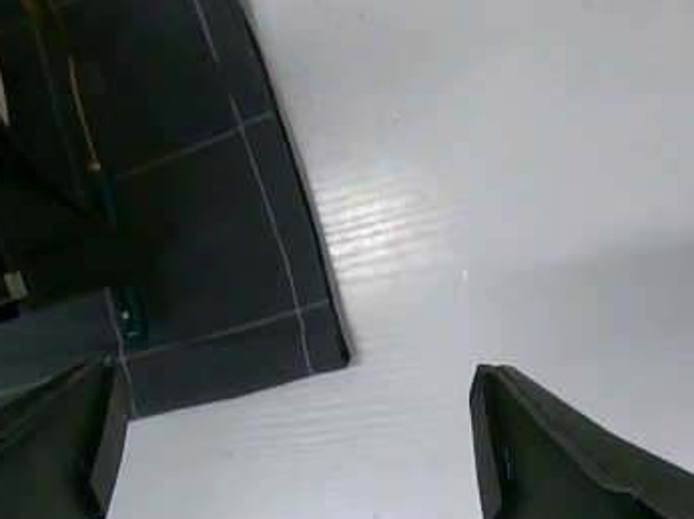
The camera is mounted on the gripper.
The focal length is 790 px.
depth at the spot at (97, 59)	15 in.
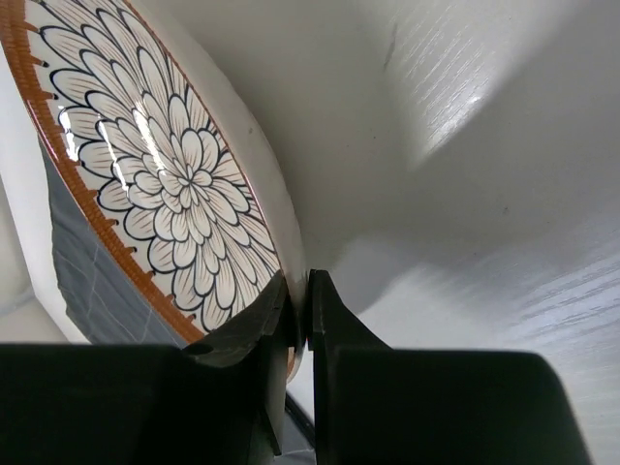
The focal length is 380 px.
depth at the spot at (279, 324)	4 in.
